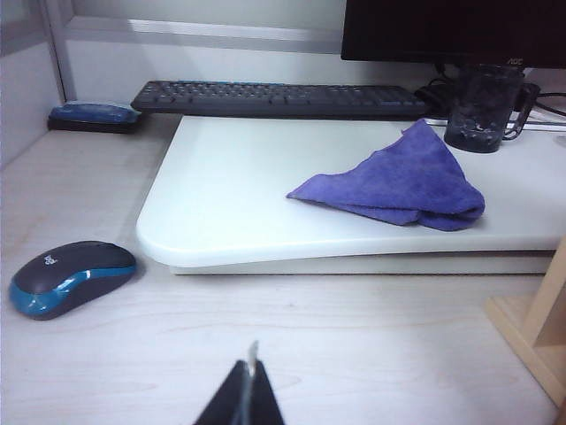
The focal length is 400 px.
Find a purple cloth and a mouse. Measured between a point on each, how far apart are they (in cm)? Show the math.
Purple cloth: at (398, 181), depth ≈ 37.0 cm
Mouse: at (66, 277), depth ≈ 31.0 cm
Gap in the image plane ≈ 28.2 cm
Depth gap = 37.0 − 31.0 = 6.0 cm
Distance = √(gap in the image plane² + depth gap²) = √(28.2² + 6.0²) = 28.8 cm
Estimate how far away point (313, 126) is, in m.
0.579
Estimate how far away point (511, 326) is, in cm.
32.4
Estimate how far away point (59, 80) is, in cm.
66.6
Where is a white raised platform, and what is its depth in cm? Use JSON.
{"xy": [231, 230], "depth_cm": 33.9}
